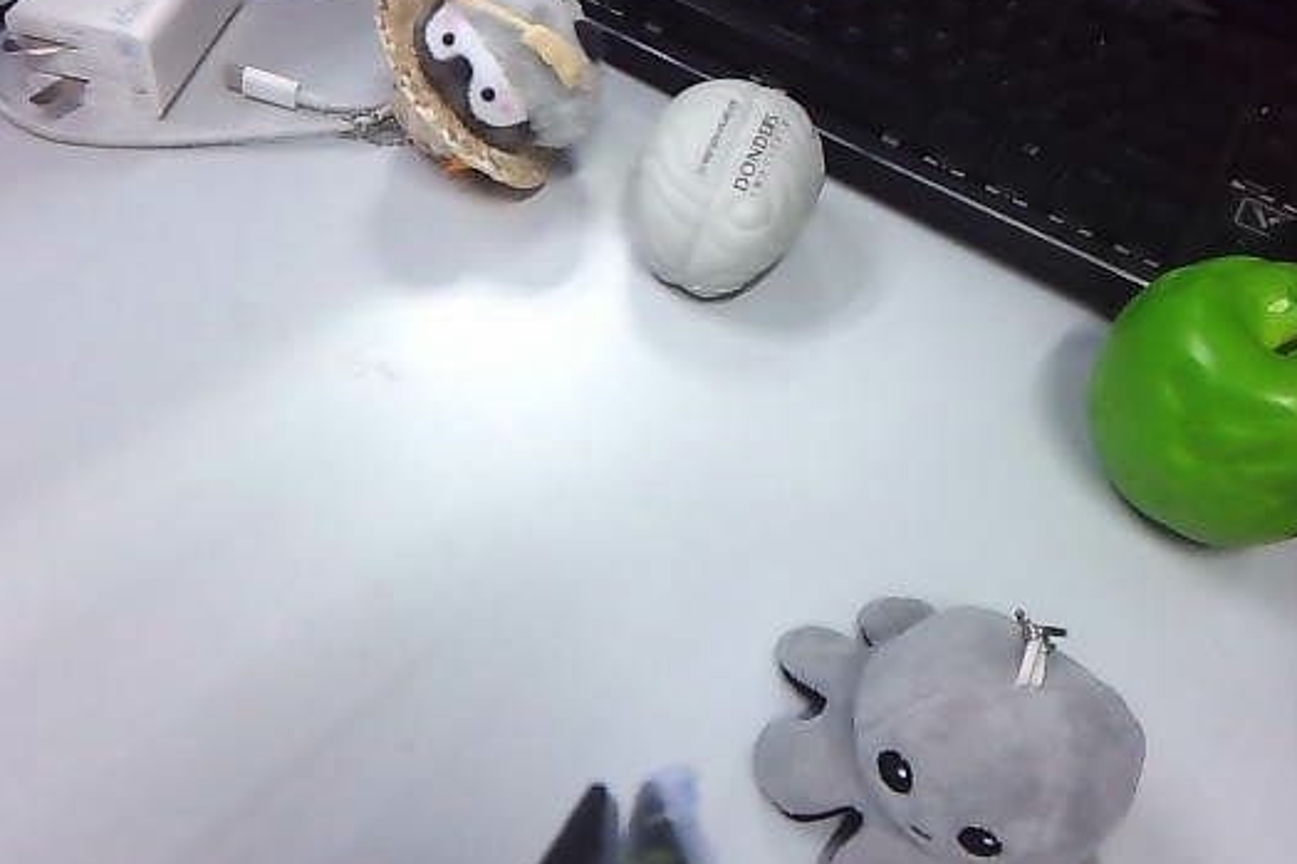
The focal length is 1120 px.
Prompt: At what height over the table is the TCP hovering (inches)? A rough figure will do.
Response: 6

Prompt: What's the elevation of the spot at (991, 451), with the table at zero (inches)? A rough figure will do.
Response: 0

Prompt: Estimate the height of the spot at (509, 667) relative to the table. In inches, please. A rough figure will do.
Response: 0

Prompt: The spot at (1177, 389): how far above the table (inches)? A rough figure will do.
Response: 2

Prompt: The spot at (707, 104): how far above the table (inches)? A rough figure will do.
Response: 2

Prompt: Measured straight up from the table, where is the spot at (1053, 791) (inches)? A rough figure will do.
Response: 2

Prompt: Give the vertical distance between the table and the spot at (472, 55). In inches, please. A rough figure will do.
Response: 2

